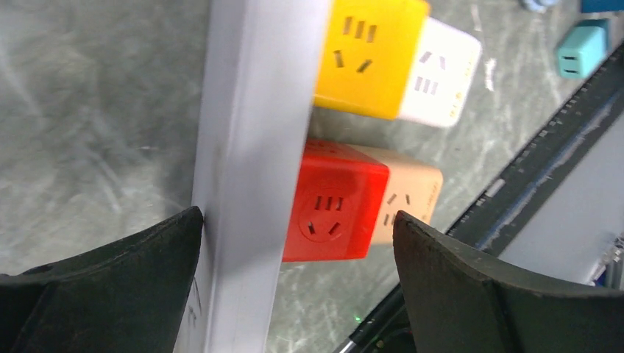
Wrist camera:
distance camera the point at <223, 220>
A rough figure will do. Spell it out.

Twelve centimetres

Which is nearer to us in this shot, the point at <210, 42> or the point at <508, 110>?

The point at <210, 42>

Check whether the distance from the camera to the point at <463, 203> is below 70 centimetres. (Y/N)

Y

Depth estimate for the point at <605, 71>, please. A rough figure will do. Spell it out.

Forty centimetres

